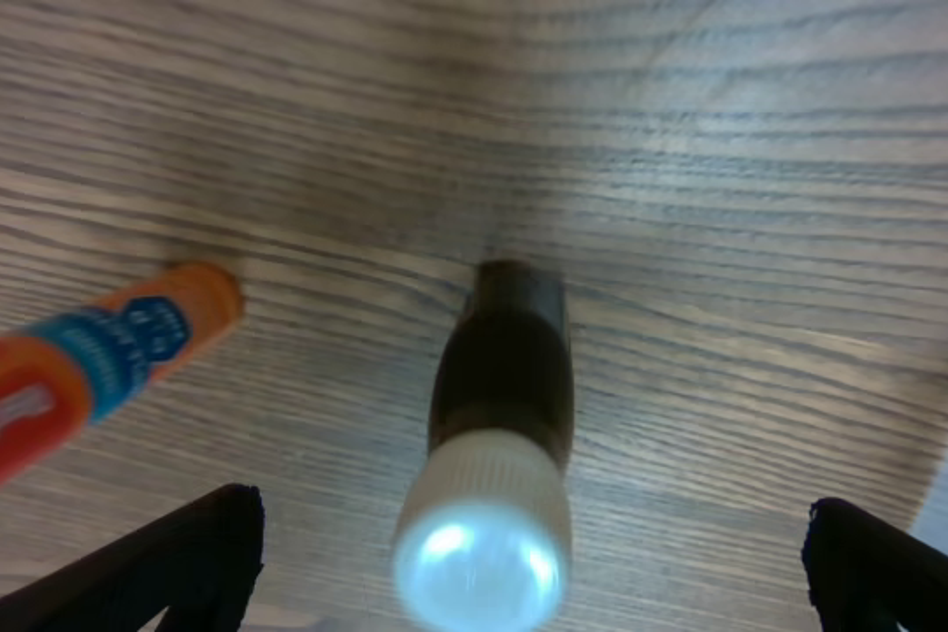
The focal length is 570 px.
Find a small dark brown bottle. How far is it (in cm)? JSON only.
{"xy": [481, 538], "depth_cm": 8.6}
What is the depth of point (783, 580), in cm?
22.3
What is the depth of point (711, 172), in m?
0.175
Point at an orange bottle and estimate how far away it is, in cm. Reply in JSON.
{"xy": [57, 374], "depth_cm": 12.3}
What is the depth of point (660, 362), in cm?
19.5
